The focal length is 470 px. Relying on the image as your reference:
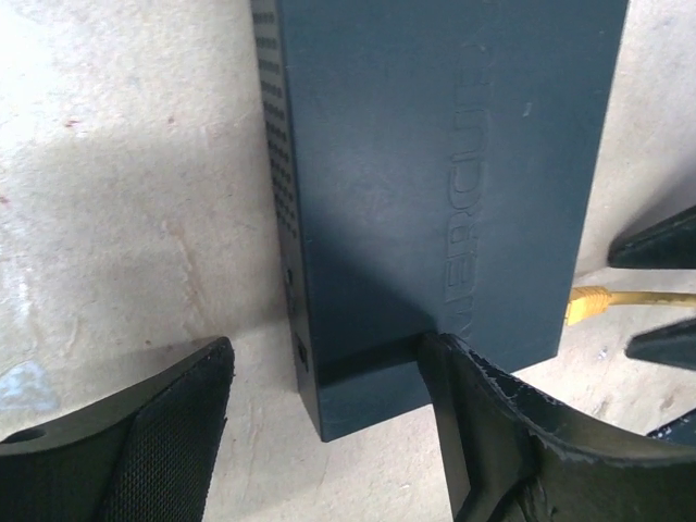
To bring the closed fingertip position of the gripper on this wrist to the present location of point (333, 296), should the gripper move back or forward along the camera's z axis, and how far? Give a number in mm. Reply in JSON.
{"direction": "back", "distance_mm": 21}

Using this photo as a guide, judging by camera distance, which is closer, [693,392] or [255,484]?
[255,484]

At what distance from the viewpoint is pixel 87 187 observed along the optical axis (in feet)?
0.383

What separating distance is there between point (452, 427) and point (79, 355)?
0.105 m

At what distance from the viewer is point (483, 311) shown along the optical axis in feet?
0.505

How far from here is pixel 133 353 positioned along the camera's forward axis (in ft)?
0.459

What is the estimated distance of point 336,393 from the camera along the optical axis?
143 millimetres

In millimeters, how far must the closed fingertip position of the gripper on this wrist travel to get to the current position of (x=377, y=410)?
27

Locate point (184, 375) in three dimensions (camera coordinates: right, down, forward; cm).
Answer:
(-3.6, 2.5, 10.3)

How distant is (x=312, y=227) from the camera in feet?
0.383

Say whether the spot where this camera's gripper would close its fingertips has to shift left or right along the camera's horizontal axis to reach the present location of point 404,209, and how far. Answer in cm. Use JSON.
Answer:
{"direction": "right", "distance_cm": 1.8}

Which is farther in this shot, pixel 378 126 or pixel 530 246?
pixel 530 246

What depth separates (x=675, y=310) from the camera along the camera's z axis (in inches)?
10.06

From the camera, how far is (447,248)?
13.6 centimetres

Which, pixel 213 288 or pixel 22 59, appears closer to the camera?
pixel 22 59

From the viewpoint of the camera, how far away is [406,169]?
120mm

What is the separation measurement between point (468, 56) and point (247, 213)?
2.85 inches

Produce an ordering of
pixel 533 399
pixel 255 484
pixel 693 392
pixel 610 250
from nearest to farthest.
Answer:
pixel 533 399 < pixel 255 484 < pixel 610 250 < pixel 693 392

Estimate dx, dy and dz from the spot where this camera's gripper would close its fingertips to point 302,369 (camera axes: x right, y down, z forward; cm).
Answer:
(-1.1, 0.9, 0.2)

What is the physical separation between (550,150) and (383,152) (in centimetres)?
5.6

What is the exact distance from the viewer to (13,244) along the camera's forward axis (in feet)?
0.380

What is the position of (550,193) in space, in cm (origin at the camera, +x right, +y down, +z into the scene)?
(6.3, -2.1, 14.4)

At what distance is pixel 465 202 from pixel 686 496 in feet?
0.317

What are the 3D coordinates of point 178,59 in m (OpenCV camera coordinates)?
(-0.041, -0.048, 0.113)

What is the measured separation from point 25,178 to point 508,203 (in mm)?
127

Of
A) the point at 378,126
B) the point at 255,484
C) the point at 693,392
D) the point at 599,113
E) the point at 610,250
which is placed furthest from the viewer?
the point at 693,392

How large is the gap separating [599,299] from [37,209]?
199 mm
